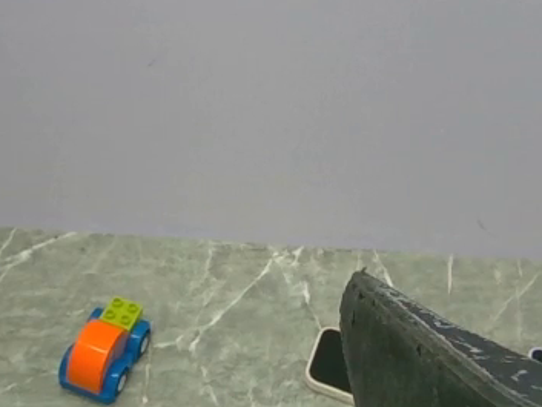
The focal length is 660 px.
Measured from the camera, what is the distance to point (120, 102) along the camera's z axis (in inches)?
25.77

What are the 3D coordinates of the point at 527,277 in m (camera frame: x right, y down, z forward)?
(0.289, 0.085, 0.809)

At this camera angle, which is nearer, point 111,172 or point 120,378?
point 120,378

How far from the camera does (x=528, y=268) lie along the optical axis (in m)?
0.822

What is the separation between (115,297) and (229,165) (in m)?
0.189

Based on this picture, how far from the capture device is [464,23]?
0.642m

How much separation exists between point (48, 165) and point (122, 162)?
8.0 cm

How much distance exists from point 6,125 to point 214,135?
0.709 feet

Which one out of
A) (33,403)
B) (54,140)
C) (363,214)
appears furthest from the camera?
(363,214)

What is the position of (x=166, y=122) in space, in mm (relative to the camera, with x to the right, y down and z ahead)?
(-109, -84, 675)

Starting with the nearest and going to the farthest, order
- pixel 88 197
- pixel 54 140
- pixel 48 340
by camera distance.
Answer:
pixel 48 340
pixel 54 140
pixel 88 197

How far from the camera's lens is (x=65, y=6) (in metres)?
0.590

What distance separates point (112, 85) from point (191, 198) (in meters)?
0.161

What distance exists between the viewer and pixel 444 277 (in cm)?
78.4

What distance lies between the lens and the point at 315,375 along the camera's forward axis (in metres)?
0.635

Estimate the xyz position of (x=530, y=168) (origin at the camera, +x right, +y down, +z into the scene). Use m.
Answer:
(0.273, -0.038, 0.754)

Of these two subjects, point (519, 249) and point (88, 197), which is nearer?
point (88, 197)

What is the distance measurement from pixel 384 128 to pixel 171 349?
31.2 centimetres

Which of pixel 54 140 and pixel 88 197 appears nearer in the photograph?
pixel 54 140

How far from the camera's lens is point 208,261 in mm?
740

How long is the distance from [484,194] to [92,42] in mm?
454

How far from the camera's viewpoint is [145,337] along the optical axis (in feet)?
2.041

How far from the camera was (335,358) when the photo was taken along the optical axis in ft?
2.120
